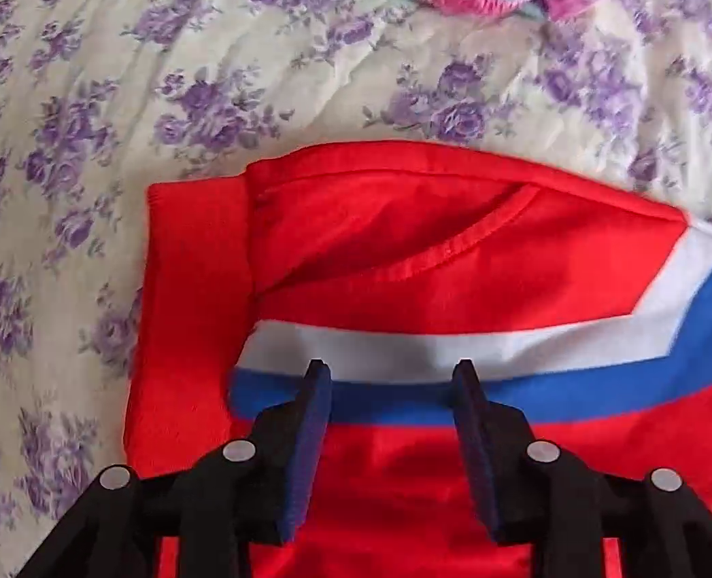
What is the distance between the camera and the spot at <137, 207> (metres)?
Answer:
0.160
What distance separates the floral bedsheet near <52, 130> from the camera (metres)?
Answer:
0.169
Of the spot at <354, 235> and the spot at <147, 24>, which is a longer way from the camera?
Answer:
spot at <147, 24>
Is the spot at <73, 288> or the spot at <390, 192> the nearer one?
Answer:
spot at <390, 192>
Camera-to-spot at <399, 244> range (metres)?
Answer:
0.136
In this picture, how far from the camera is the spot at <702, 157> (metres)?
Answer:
0.154
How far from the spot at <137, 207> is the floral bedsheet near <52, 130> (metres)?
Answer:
0.086
